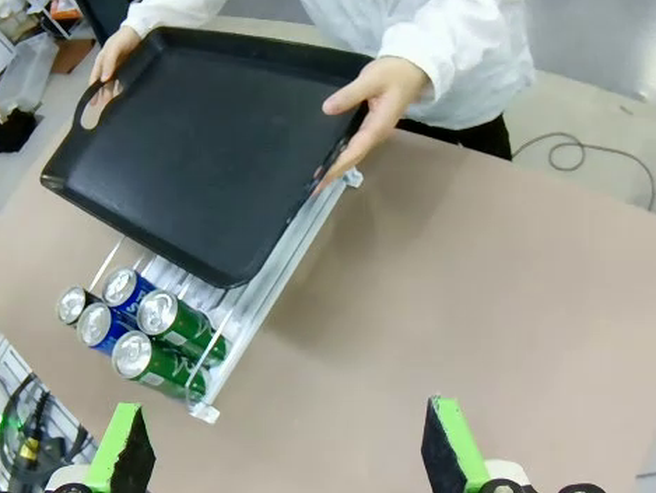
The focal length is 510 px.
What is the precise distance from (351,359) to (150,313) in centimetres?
23.4

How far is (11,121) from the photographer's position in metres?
2.506

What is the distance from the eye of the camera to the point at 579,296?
53.1cm

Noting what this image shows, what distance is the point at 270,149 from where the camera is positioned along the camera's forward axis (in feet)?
1.809

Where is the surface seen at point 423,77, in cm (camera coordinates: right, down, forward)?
(9.5, -16.7, 48.1)

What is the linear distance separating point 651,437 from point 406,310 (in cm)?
32.0

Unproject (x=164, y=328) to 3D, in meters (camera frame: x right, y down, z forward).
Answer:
(-0.169, 0.085, 0.505)

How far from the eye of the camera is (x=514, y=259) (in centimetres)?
57.5

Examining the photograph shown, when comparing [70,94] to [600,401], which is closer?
[600,401]

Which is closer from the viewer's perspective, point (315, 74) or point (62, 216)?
point (315, 74)

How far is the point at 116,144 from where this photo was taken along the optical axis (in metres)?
0.639

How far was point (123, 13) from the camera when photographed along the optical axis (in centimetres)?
225.2

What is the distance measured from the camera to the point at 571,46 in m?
1.803

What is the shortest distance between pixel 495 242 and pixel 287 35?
202.5 cm

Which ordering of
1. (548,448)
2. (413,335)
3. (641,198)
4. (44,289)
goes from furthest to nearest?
(641,198)
(44,289)
(413,335)
(548,448)

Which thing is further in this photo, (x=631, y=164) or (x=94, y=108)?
(x=631, y=164)

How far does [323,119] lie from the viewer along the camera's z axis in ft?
1.798

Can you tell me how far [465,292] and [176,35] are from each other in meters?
0.520

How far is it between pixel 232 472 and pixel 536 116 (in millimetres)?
1618

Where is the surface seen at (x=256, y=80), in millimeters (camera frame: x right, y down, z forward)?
(-87, -207, 609)

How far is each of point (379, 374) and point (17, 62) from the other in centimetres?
328.8

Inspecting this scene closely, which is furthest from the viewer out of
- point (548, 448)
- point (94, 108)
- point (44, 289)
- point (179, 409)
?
point (44, 289)

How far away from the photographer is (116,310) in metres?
0.544
